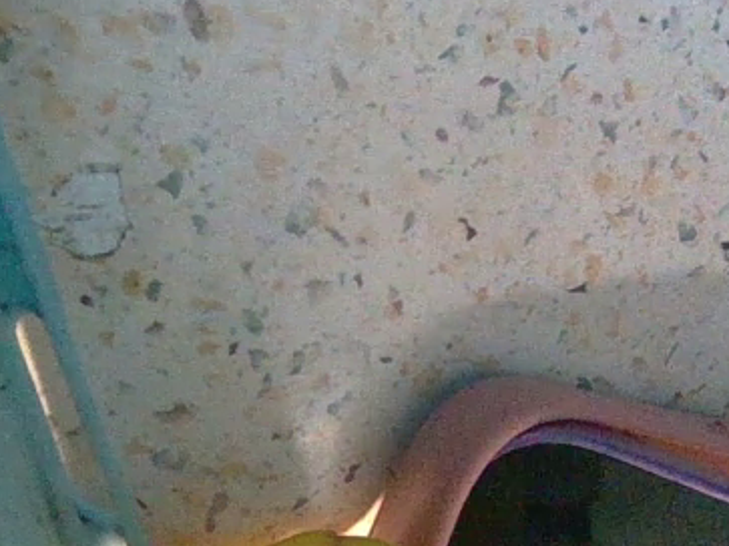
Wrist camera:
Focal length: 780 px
### between the surface at (511, 336) and the surface at (89, 322) which is further from camera
surface at (511, 336)

### Looking at this photo, what's the depth of the surface at (302, 9) in cm? Number only.
7.4

### distance from the surface at (264, 434) to the surface at (286, 422) in cm? Number only.
0.3

